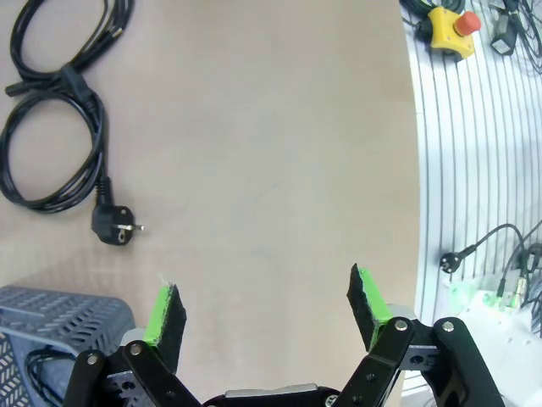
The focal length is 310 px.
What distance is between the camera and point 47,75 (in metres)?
0.251

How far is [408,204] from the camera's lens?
30.9 cm

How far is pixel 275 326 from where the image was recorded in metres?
0.304

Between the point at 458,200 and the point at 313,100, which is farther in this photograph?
the point at 458,200

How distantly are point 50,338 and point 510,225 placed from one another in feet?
2.299

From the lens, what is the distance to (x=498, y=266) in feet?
1.589

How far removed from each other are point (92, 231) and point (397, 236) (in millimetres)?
321

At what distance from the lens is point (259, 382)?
1.004 ft

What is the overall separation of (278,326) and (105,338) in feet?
0.562

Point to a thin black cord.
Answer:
(38, 373)

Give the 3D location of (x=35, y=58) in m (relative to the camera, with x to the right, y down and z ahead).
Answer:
(-0.285, -0.179, 0.257)

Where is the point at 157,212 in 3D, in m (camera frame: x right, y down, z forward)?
(-0.113, 0.004, 0.285)

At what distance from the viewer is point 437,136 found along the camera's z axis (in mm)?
463

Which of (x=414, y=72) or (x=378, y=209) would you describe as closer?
(x=378, y=209)

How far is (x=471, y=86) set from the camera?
1.522ft

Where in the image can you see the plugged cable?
(51, 153)

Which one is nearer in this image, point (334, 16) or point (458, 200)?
point (334, 16)

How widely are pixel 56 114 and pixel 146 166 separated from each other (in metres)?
0.131

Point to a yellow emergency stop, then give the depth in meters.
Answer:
(449, 25), 0.395 meters

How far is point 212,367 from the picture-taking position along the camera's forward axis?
300 millimetres
